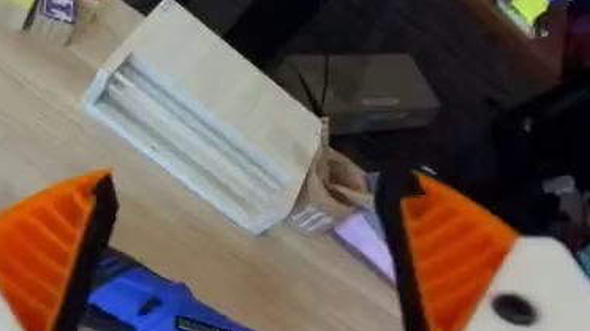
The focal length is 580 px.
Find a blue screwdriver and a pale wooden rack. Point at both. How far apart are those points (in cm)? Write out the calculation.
Blue screwdriver: pixel (168, 323), depth ≈ 37.3 cm
Pale wooden rack: pixel (209, 132), depth ≈ 47.5 cm
Gap in the image plane ≈ 12.8 cm
Depth gap = 47.5 − 37.3 = 10.2 cm
Straight-line distance = √(gap in the image plane² + depth gap²) = √(12.8² + 10.2²) = 16.4 cm
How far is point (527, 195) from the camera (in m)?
2.102
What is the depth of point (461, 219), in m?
0.145
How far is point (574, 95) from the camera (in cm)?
269.2
